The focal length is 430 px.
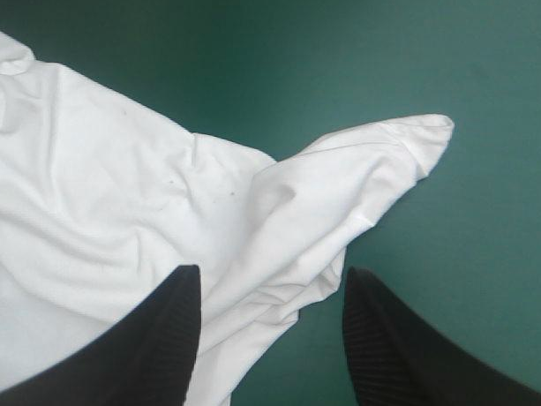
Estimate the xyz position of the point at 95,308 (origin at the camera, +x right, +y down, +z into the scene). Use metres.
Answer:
(-0.148, 0.089, 0.375)

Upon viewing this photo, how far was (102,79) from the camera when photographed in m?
0.390

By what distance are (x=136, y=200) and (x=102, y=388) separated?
12.74 inches

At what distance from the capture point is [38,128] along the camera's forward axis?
1.305 feet

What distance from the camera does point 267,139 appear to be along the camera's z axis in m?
0.358

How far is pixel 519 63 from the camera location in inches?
12.77

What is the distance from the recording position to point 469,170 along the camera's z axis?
32.7 centimetres

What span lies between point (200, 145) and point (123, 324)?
29.0 centimetres

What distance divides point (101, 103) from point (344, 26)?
222 mm

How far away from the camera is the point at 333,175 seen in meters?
0.332

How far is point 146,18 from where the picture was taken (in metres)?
0.386

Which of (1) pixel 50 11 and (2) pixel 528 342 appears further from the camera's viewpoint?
(1) pixel 50 11

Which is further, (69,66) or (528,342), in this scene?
(69,66)

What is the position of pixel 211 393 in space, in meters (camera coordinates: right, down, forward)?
(-0.046, 0.147, 0.348)

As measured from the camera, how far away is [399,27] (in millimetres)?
343

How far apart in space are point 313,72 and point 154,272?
0.695ft

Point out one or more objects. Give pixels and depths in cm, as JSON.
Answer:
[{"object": "T-shirt", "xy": [100, 185], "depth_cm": 38.2}]
